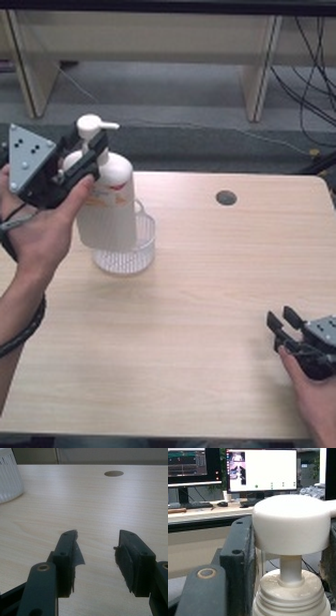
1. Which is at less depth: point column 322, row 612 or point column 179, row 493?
Point column 322, row 612.
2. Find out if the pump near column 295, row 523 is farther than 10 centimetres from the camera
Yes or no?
No.
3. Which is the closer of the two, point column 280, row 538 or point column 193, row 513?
Point column 280, row 538.
